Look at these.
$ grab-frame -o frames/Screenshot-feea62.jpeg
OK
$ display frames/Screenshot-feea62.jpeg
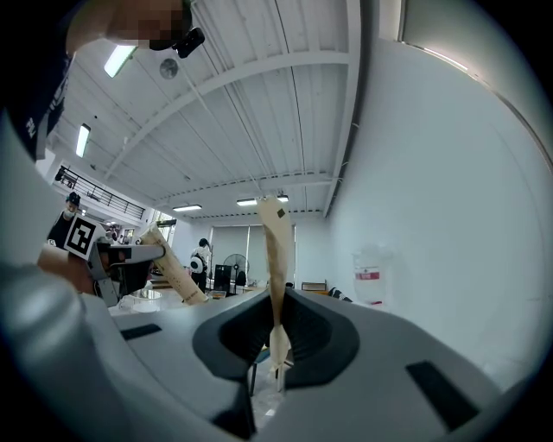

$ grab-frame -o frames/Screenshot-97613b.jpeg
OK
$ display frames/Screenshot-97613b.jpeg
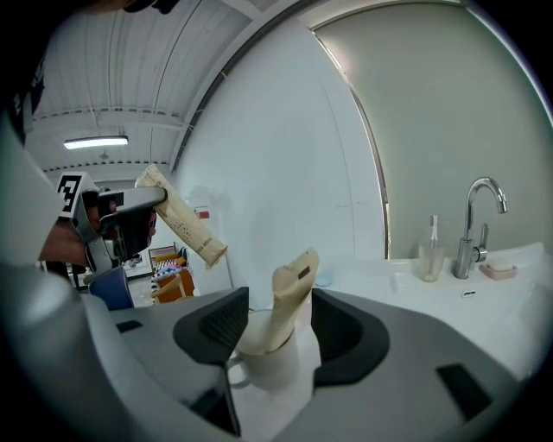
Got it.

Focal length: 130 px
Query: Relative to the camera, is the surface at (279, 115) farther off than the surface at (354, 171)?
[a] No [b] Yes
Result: [b] Yes
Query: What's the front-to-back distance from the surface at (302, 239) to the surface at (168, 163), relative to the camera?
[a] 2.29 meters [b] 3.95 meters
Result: [a] 2.29 meters
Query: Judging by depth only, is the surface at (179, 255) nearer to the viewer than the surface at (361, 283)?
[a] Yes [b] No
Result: [b] No
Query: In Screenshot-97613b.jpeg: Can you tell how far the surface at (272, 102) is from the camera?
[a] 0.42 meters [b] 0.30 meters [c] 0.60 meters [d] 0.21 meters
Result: [c] 0.60 meters
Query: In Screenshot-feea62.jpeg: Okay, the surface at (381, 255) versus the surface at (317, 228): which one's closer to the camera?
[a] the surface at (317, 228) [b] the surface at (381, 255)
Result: [b] the surface at (381, 255)
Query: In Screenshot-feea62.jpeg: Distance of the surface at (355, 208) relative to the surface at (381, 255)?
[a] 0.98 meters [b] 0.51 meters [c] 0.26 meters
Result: [a] 0.98 meters
